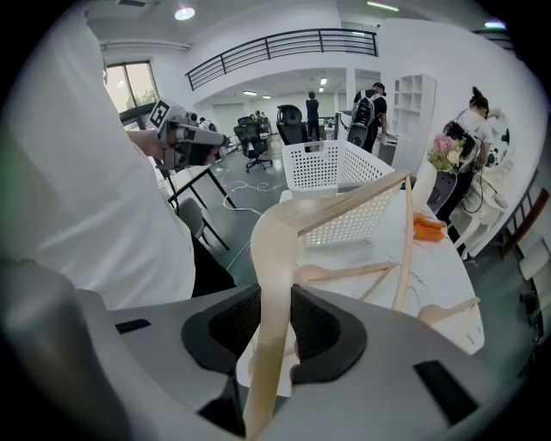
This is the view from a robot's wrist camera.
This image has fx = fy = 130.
Question: In this picture, how far from the camera is the point at (226, 269)? Answer in a sentence.
Answer: The depth of the point at (226, 269) is 1.21 m.

Question: Need the closer of the point at (246, 127) and the point at (331, 113) to the camera. Answer in a sentence.
Answer: Of the point at (331, 113) and the point at (246, 127), the one nearer the lens is the point at (246, 127).

Question: camera to the point at (362, 283) distance pls
Answer in a sentence.
Answer: The point at (362, 283) is at a depth of 0.27 m.

Question: is the point at (382, 143) closer than 1 m to the camera
True or false?
Answer: false

Question: How far does the point at (344, 276) lie from the point of view of this shot? Answer in a sentence.
Answer: The z-distance from the camera to the point at (344, 276) is 0.30 m.

